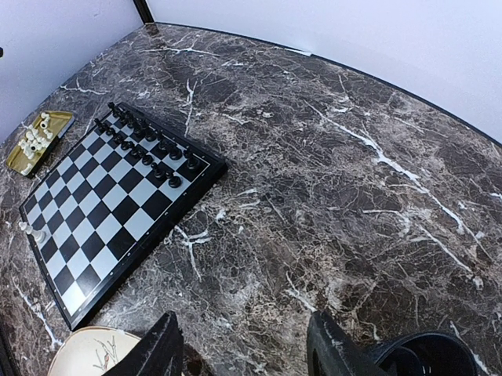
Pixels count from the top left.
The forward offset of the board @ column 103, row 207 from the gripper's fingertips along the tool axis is 8.7 inches.
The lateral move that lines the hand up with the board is 7.4 inches left.
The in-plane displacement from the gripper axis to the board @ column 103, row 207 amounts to 7.4 inches left and 2.9 inches down.
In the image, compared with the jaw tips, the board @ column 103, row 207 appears higher.
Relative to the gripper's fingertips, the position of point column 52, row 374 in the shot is lower.
